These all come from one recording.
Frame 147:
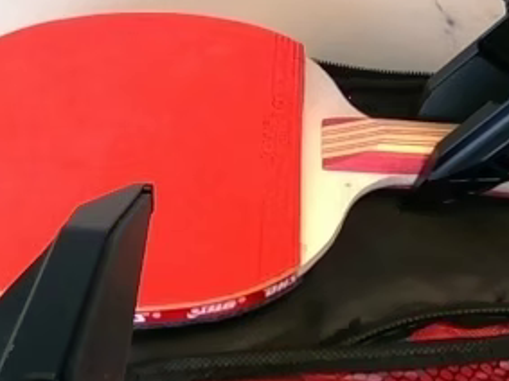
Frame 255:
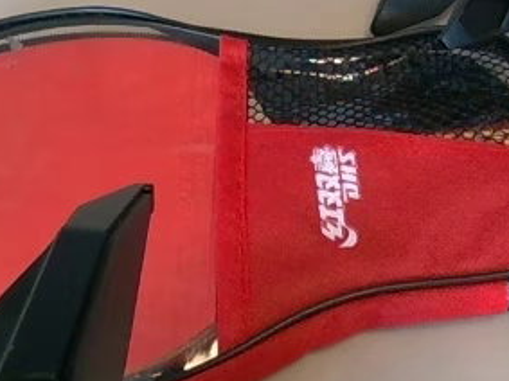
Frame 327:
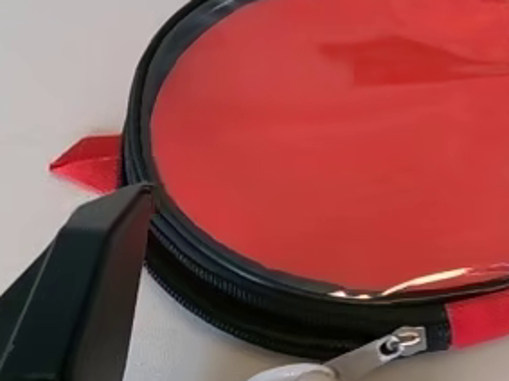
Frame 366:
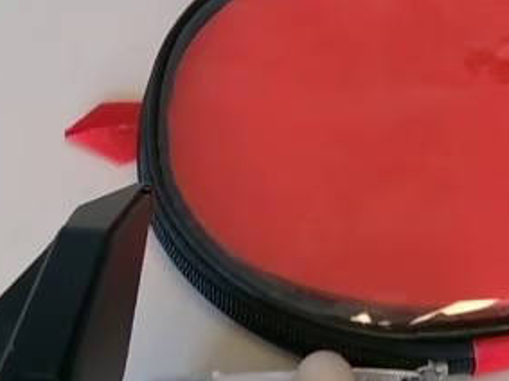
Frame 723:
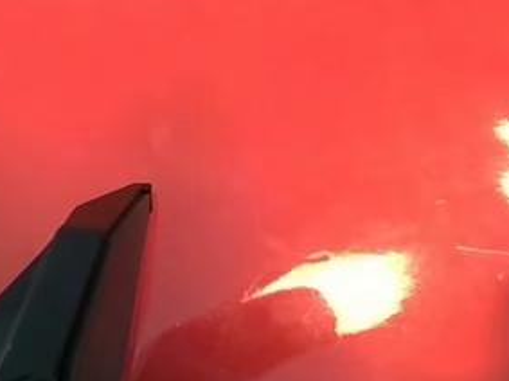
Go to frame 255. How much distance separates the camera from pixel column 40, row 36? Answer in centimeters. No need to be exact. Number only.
29
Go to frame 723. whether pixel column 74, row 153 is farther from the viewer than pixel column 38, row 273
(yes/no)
yes
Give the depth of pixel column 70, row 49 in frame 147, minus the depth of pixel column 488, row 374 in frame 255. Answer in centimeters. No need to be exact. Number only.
8
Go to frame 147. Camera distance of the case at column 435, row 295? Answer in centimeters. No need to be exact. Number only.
25
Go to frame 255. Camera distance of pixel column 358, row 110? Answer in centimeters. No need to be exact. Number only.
26
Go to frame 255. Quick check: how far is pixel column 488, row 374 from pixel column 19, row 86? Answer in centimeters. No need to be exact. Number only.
20
